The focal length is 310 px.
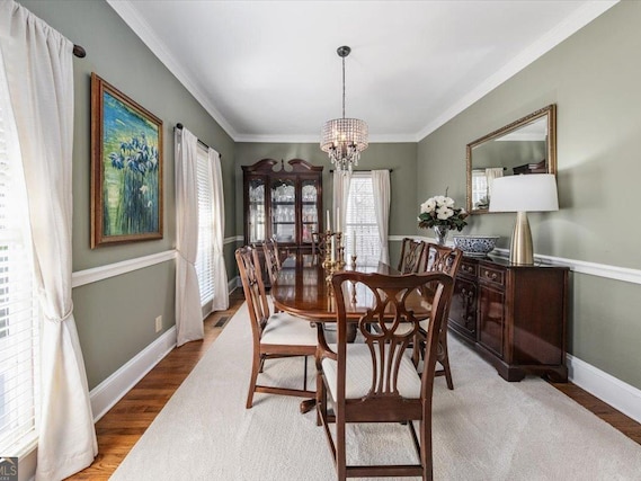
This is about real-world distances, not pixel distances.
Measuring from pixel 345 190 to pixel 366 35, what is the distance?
2940 mm

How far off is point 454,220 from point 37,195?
3.50 metres

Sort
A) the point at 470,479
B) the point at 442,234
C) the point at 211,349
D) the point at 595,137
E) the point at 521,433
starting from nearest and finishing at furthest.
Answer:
the point at 470,479
the point at 521,433
the point at 595,137
the point at 211,349
the point at 442,234

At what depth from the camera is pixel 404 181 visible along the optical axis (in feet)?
18.0

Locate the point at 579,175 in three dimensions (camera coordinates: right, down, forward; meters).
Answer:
(1.87, -0.47, 2.34)

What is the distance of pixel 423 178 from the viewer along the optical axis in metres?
5.23

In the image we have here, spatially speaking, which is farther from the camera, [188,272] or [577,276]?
[188,272]

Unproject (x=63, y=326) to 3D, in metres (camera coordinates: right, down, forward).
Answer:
(-1.20, 0.40, 1.39)

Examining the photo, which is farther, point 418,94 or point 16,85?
point 418,94

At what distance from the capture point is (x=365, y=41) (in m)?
2.57

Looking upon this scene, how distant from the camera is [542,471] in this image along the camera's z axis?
1511 mm

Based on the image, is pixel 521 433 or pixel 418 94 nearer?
pixel 521 433

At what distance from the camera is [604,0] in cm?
211

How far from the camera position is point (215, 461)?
1.50 metres

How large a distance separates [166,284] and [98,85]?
5.38 feet

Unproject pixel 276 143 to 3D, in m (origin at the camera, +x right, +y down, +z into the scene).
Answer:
(-0.77, -1.68, 5.34)

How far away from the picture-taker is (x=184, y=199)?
9.67 feet

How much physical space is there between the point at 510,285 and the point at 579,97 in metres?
1.44

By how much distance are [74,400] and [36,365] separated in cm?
24

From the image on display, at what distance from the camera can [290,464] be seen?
1.49 meters

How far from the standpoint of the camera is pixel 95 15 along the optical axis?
1.80m

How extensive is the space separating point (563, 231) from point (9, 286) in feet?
11.2

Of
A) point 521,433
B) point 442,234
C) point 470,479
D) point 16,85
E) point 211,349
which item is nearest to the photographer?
point 16,85
